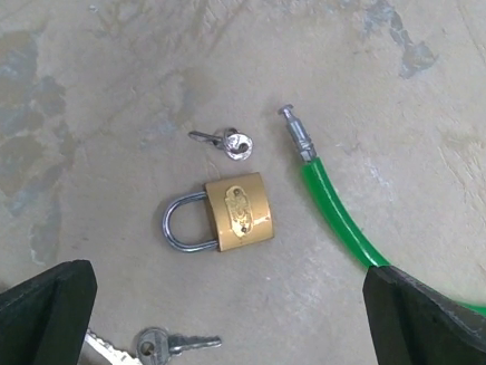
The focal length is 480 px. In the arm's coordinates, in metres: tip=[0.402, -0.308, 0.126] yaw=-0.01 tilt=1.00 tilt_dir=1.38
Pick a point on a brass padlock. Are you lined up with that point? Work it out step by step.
Brass padlock: pixel (237, 202)
Where the gripper would land, going straight down: (181, 267)
Error right in the image ~ 0.028 m
Error up in the image ~ 0.034 m
Image right, in the arm's axes = (cos(yaw), sin(yaw)) = (cos(-0.01), sin(-0.01)) = (1.000, -0.010)
Image up, in the arm's axes = (-sin(yaw), cos(yaw)) = (0.010, 1.000)
Move = error right * image right + error up * image up = 0.028 * (1.000, -0.010) + 0.034 * (0.010, 1.000) = (0.028, 0.034) m
New position = tip + move = (0.402, -0.308) + (0.028, 0.034) = (0.430, -0.274) m
Distance to move = sqrt(0.028**2 + 0.034**2) = 0.044 m
Lined up (within 0.02 m)? 0.044 >= 0.02, so no
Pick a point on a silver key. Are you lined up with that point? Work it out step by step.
Silver key: pixel (162, 345)
Where the gripper would land, going straight down: (181, 267)
Error right in the image ~ -0.009 m
Error up in the image ~ -0.039 m
Image right, in the arm's axes = (cos(yaw), sin(yaw)) = (cos(-0.01), sin(-0.01)) = (1.000, -0.010)
Image up, in the arm's axes = (-sin(yaw), cos(yaw)) = (0.010, 1.000)
Move = error right * image right + error up * image up = -0.009 * (1.000, -0.010) + (-0.039) * (0.010, 1.000) = (-0.009, -0.039) m
New position = tip + move = (0.402, -0.308) + (-0.009, -0.039) = (0.393, -0.347) m
Distance to move = sqrt((-0.009)**2 + (-0.039)**2) = 0.040 m
Lined up (within 0.02 m)? 0.040 >= 0.02, so no
